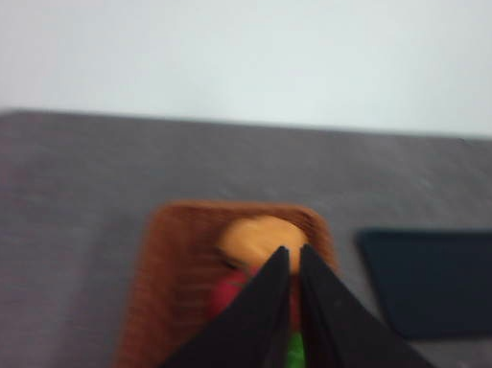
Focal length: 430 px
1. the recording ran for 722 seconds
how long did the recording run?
it ran for 722 seconds.
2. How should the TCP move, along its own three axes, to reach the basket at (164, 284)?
Estimate: 13.3 centimetres to the left, 20.7 centimetres down and 26.2 centimetres forward.
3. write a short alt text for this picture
a blurry view of a brown bin holding a few colorful items on a grey surface, with a dark flat object beside it.
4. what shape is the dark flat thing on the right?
roughly rectangular
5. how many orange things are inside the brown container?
just one
